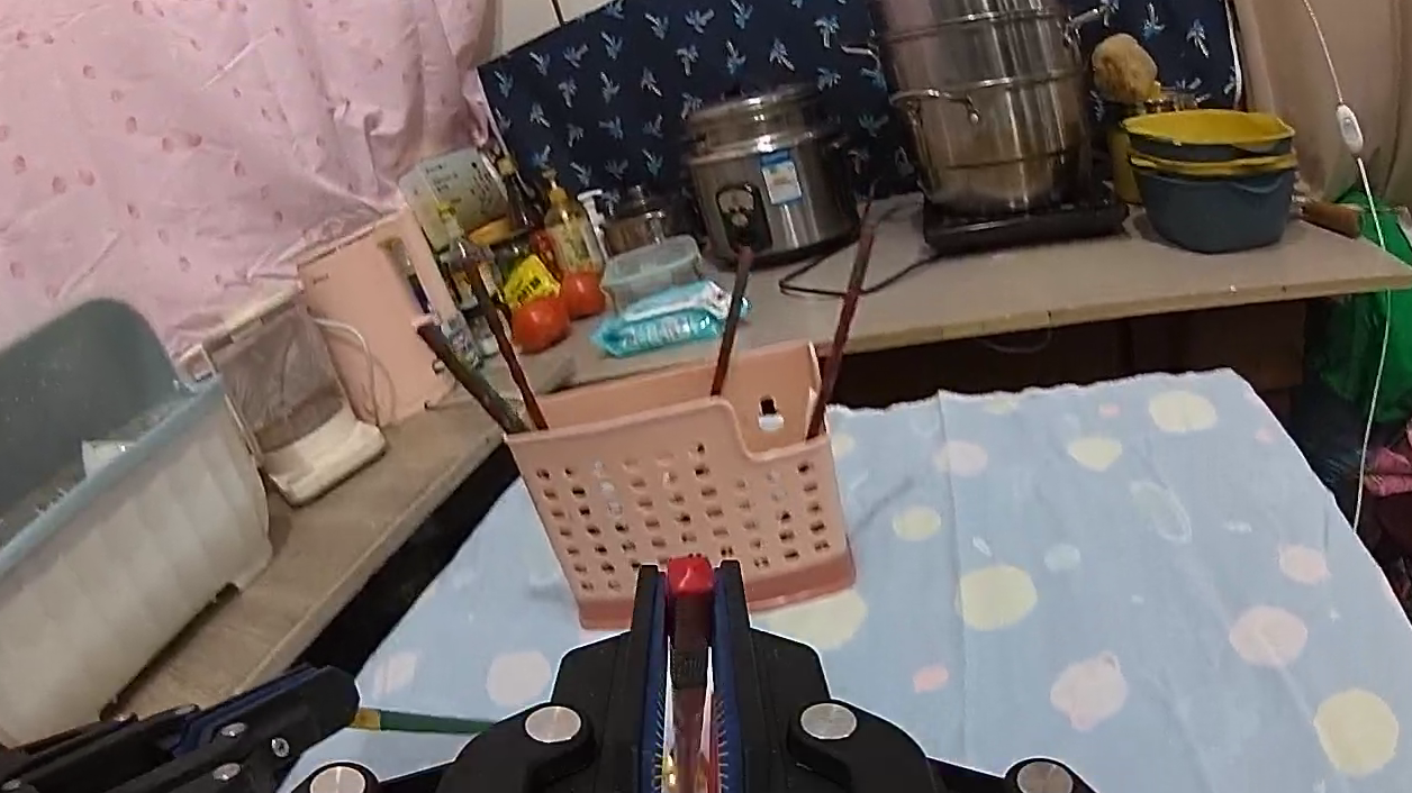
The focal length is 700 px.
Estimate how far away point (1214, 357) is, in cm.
68.7
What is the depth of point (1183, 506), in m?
0.373
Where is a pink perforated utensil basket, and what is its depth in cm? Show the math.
Position in the image: (645, 468)
Edges: (544, 522), (833, 464)
Size in the image = sqrt((833 - 544)^2 + (522 - 464)^2) = 295 px
True size: about 17.9 cm
Distance from the camera = focal length * true size / size in the image = 700 * 17.9 / 295 = 42.5 cm
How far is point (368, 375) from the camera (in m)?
0.777
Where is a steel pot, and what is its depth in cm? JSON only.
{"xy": [983, 58], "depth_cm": 71.8}
